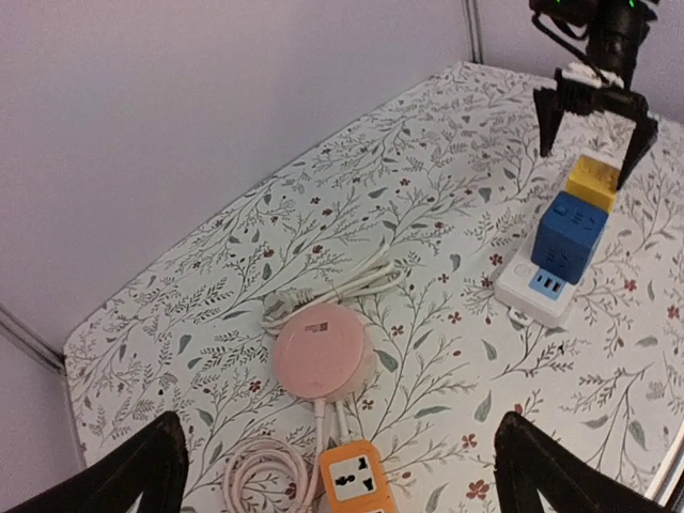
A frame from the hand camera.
Relative to my fingers, the pink round reel is on my left.
The approach-axis offset between the TCP and the yellow plug block located at (592, 182) is 266 millimetres.
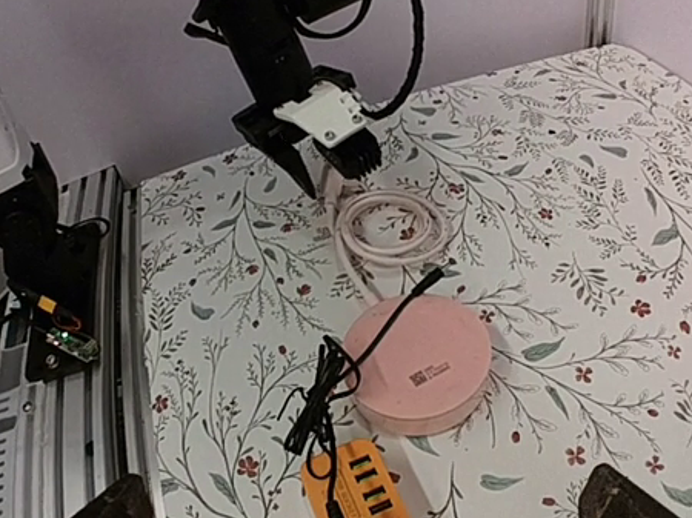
Relative to my fingers, the pink round puck is on my right.
The approach-axis offset between the TCP and the pink round puck is 191 millimetres.
